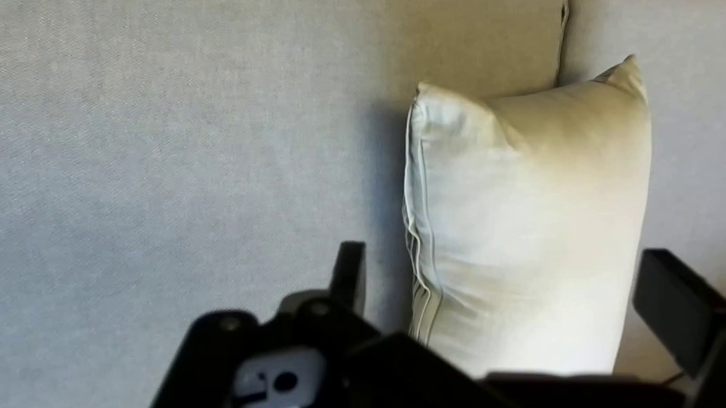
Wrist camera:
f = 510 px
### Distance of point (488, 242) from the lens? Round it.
14 inches

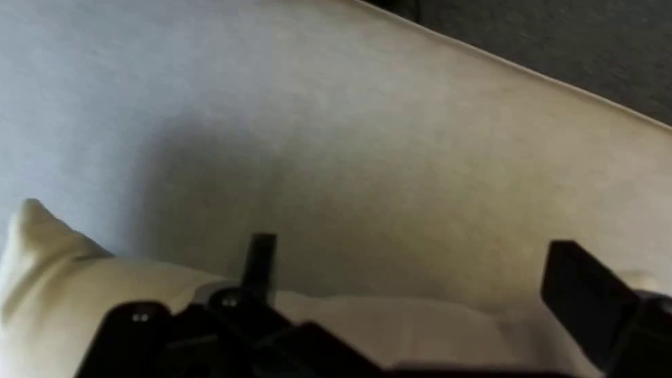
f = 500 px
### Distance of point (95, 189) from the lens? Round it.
12 inches

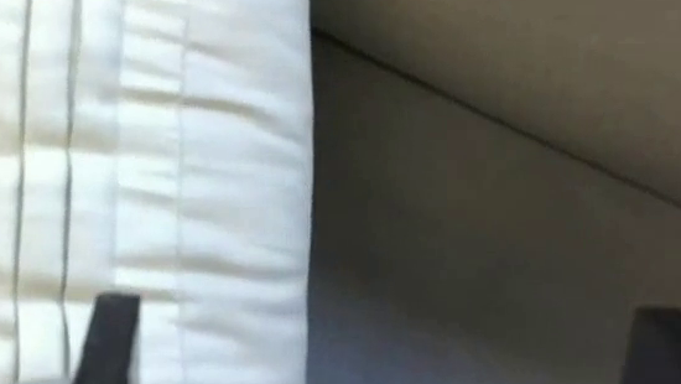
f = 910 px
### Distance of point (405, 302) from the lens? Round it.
18 inches

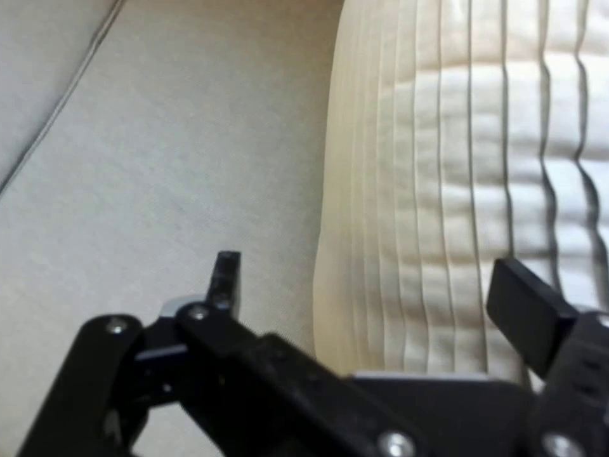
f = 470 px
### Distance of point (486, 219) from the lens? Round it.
7 inches

